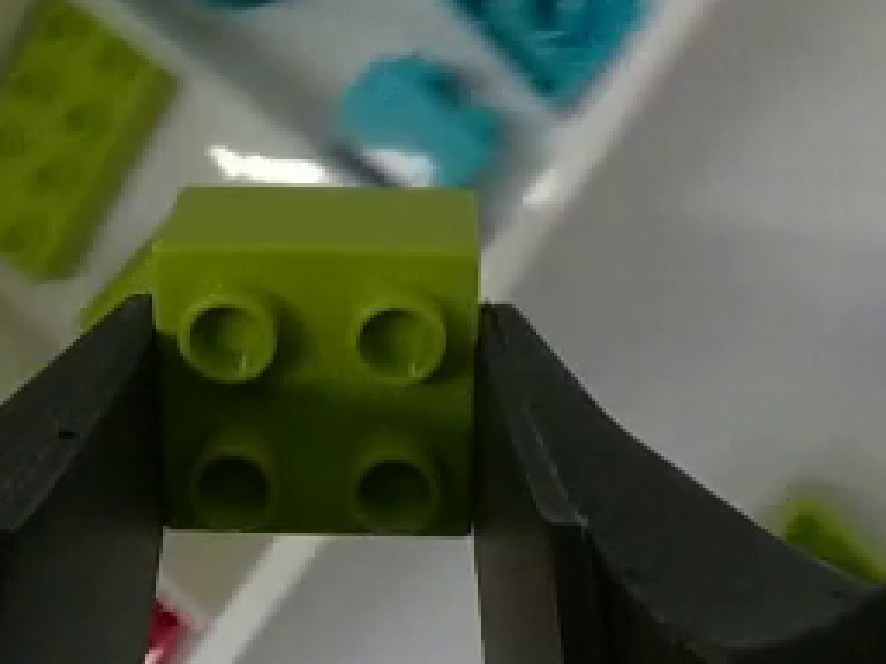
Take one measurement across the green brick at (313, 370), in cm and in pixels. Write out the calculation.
True size ≈ 3.5 cm
Endpoints: (313, 188), (313, 530)
Size in the image = 530 − 188 = 342 px
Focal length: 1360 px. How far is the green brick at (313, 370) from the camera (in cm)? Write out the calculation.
Distance from the camera = focal length × true size / size in the image = 1360 × 3.5 / 342 = 13.9 cm
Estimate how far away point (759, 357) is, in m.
0.305
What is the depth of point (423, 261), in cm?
13.1
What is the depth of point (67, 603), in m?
0.095
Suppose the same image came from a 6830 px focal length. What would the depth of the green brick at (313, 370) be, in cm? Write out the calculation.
Distance from the camera = focal length × true size / size in the image = 6830 × 3.5 / 342 = 69.9 cm
